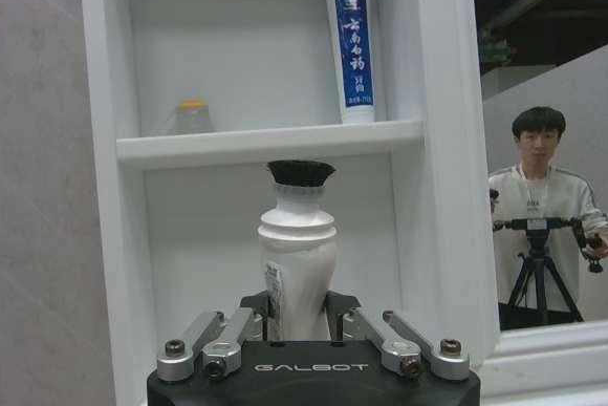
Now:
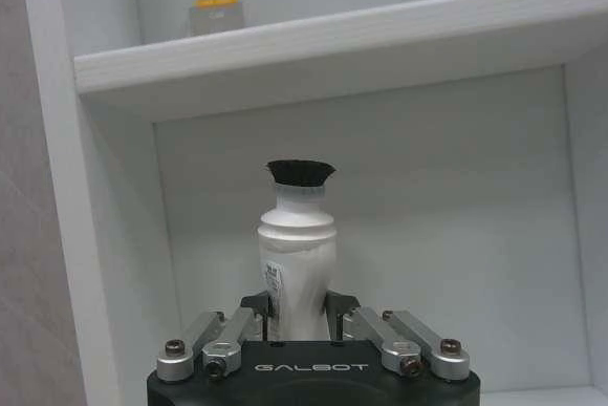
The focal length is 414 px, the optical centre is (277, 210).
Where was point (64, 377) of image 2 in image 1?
[63, 344]
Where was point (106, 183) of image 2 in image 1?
[126, 210]
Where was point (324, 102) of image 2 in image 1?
[255, 164]
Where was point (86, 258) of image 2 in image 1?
[117, 253]
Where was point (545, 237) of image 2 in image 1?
[381, 251]
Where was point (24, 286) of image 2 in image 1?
[37, 278]
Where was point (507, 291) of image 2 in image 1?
[360, 283]
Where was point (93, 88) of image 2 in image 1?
[127, 158]
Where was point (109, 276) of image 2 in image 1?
[127, 264]
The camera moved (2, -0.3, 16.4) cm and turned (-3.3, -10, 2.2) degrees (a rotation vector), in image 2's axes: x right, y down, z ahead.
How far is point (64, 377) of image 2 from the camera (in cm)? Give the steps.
In image 1: (63, 344)
Lens distortion: small
Corrected for the turn = (63, 344) rotated by (3.3, 10, -2.2) degrees = (155, 316)
Disparity in x = 155 - 64 = 91 px
Pixels from centre = 155 - 277 = -122 px
Depth = (focal length * move right - pixels from centre * move ahead) / disparity = (414 * 2 - (-122) * 16.4) / 91 = (828 - (-2000.8)) / 91 = 2828.8 / 91 = 31.1 cm
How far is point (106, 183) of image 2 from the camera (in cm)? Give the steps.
In image 1: (126, 210)
Lens distortion: small
Corrected for the turn = (126, 210) rotated by (3.3, 10, -2.2) degrees = (203, 191)
Disparity in x = 203 - 106 = 97 px
Pixels from centre = 203 - 277 = -74 px
Depth = (focal length * move right - pixels from centre * move ahead) / disparity = (414 * 2 - (-74) * 16.4) / 97 = (828 - (-1213.6)) / 97 = 2041.6 / 97 = 21.0 cm
